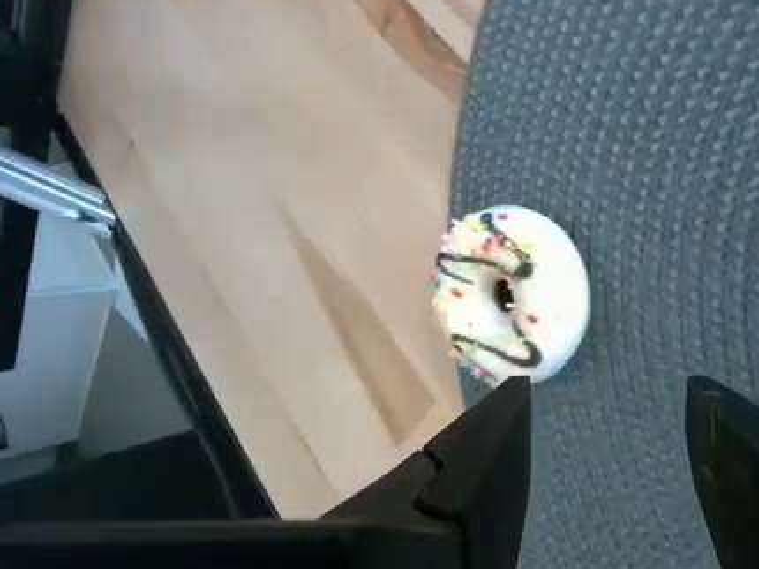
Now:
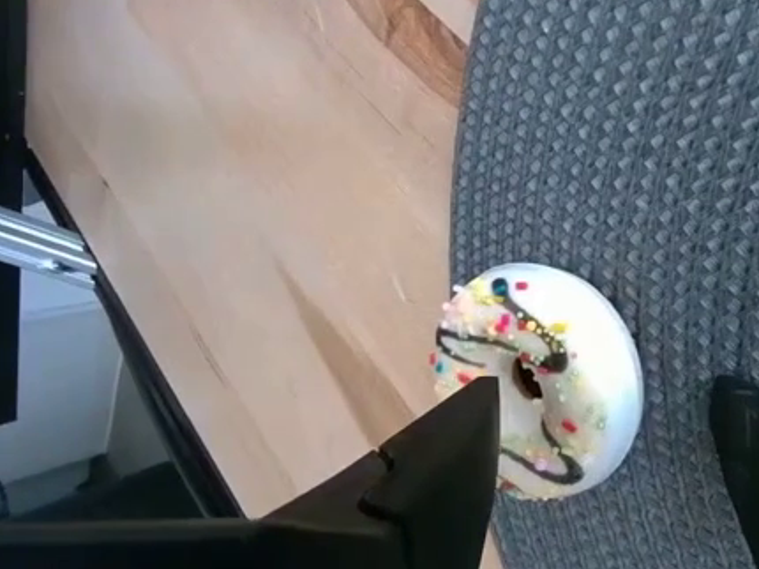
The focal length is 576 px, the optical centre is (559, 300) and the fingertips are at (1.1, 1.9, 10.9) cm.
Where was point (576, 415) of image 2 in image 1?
[538, 311]
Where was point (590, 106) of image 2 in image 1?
[560, 93]
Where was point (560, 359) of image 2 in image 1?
[527, 268]
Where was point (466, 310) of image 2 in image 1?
[461, 236]
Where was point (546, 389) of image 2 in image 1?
[516, 293]
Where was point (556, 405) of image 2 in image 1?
[524, 304]
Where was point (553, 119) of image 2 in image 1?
[532, 102]
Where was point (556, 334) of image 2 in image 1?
[525, 249]
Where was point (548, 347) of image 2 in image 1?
[519, 259]
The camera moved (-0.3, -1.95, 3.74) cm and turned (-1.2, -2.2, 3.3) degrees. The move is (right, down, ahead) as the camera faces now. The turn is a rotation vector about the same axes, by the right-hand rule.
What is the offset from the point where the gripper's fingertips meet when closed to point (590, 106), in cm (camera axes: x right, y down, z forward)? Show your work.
Same point in image 1: (560, 93)
Lens distortion: small
Corrected for the turn = (560, 93) rotated by (1.2, 2.2, -3.3) degrees = (570, 79)
Parallax in y = 79 - 106 = -27 px
Pixels from centre = 79 - 300 = -221 px
Depth = (focal length * move down - pixels from centre * move ahead) / parallax = (576 * (-1.95) - (-221) * 3.74) / (-27) = (-1123.2 - (-826.54)) / (-27) = -296.66 / (-27) = 11.0 cm
Right of the camera = (x - centre x) * depth / focal length = (590 - 559) * 11.0 / 576 = 0.6 cm
Down from the camera = (y - centre y) * depth / focal length = (106 - 300) * 11.0 / 576 = -3.7 cm
From the fingertips = (right, down, depth) - fingertips = (0.6, -3.7, 11.0) - (1.1, 1.9, 10.9) = (-0.5, -5.6, 0.1) cm
Between the fingers? no
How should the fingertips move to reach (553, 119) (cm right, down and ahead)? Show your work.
Same point in image 1: (532, 102)
Lens distortion: small
Corrected for the turn = (532, 102) rotated by (1.2, 2.2, -3.3) degrees = (542, 90)
Parallax in y = 90 - 119 = -29 px
Pixels from centre = 90 - 300 = -210 px
Depth = (focal length * move down - pixels from centre * move ahead) / parallax = (576 * (-1.95) - (-210) * 3.74) / (-29) = (-1123.2 - (-785.4)) / (-29) = -337.8 / (-29) = 11.6 cm
Right of the camera = (x - centre x) * depth / focal length = (553 - 559) * 11.6 / 576 = -0.1 cm
Down from the camera = (y - centre y) * depth / focal length = (119 - 300) * 11.6 / 576 = -3.6 cm
From the fingertips = (right, down, depth) - fingertips = (-0.1, -3.6, 11.6) - (1.1, 1.9, 10.9) = (-1.2, -5.5, 0.7) cm
Between the fingers? no
